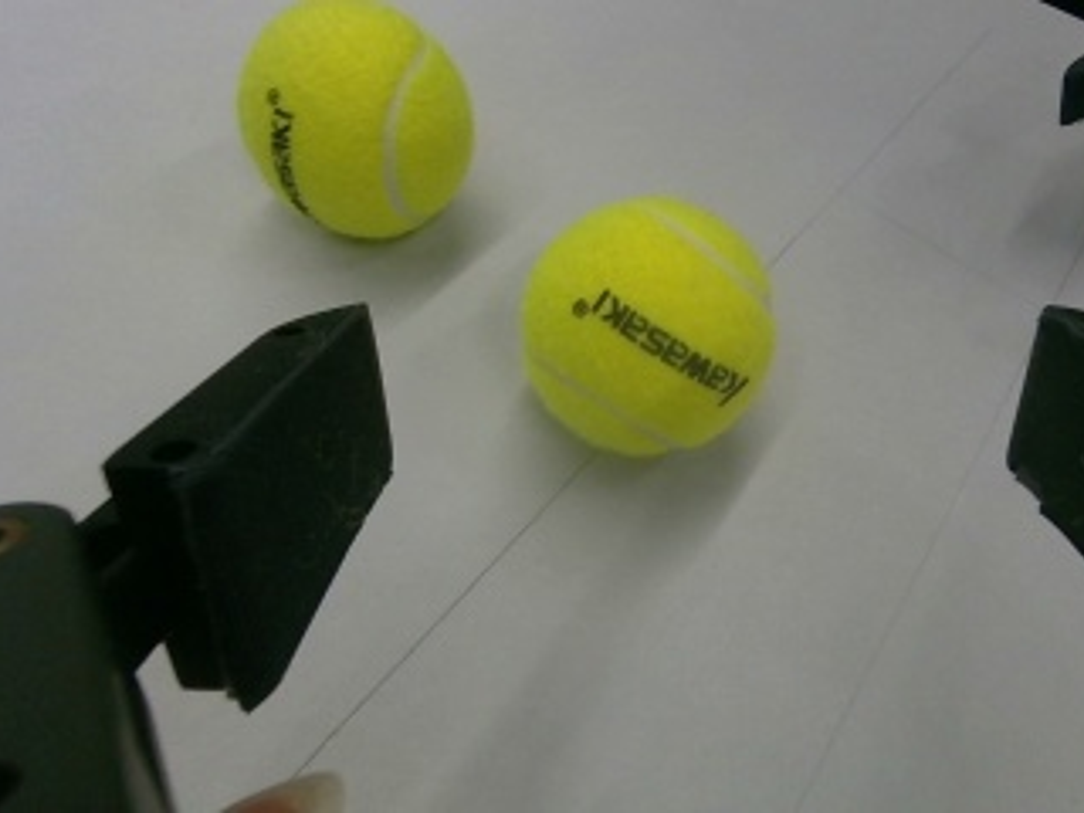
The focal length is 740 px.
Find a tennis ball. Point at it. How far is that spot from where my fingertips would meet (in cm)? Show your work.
Where the fingertips would meet: at (686, 374), depth ≈ 10.8 cm
Tennis ball: at (357, 120), depth ≈ 19.5 cm
Ahead = object depth - fingertip depth = 19.5 - 10.8 = 8.7 cm
Right of the fingertips ≈ -8.4 cm
Down from the fingertips ≈ -7.2 cm
Straight-line distance = sqrt(ahead^2 + right^2 + down^2) = sqrt(8.7^2 + (-8.4)^2 + (-7.2)^2) = 14.1 cm
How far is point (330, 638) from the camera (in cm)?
16.9
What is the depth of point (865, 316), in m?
0.259
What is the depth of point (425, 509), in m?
0.191
